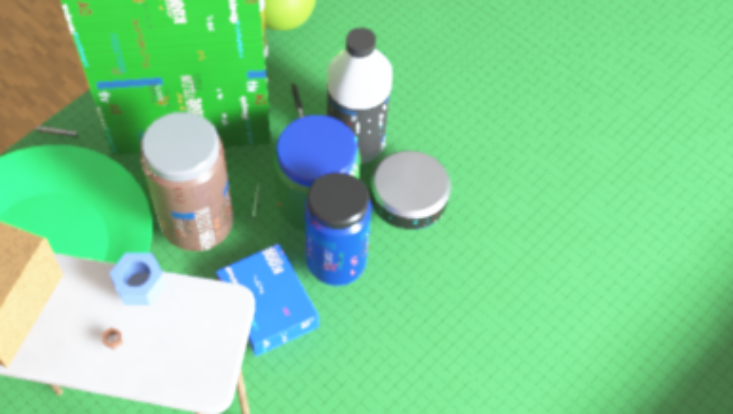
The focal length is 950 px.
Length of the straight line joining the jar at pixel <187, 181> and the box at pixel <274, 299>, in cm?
15.2 centimeters
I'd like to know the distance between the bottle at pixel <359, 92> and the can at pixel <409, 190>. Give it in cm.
12.2 centimeters
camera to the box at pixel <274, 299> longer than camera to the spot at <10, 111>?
No
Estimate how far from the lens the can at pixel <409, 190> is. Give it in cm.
101.7 centimeters
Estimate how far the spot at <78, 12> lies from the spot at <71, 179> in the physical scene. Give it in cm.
23.5 centimeters
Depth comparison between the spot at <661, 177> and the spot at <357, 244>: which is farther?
The spot at <661, 177>
